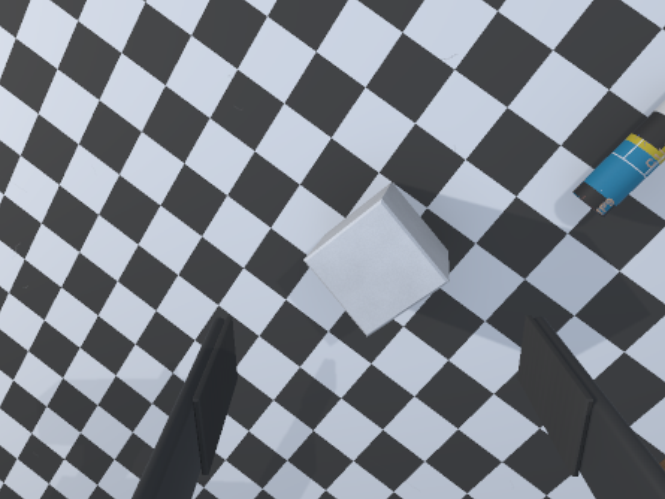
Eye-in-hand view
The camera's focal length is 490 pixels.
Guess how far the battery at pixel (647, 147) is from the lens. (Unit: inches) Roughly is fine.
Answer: 8 in.
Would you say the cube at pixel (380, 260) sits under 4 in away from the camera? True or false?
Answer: False.
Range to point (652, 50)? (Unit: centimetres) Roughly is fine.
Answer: 22 cm.
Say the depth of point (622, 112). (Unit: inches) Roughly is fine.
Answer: 9 in.
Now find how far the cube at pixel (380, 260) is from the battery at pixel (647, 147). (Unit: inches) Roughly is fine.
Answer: 5 in.
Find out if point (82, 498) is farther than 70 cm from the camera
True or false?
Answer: False.
